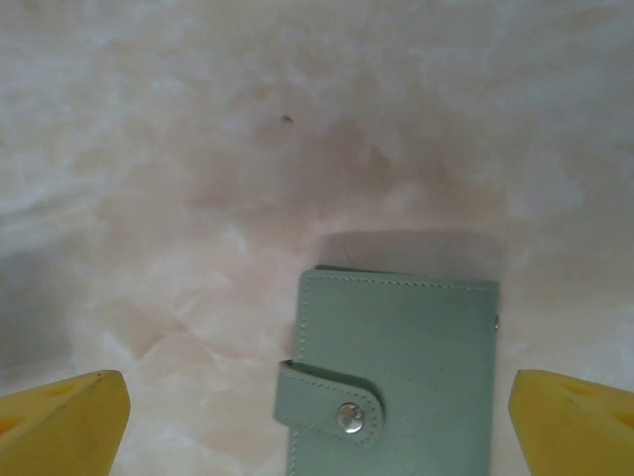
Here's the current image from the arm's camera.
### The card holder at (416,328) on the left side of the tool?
No.

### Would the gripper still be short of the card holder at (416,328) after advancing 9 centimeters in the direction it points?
No.

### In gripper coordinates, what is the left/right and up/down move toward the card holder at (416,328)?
Right 3.7 centimeters; down 2.0 centimeters.

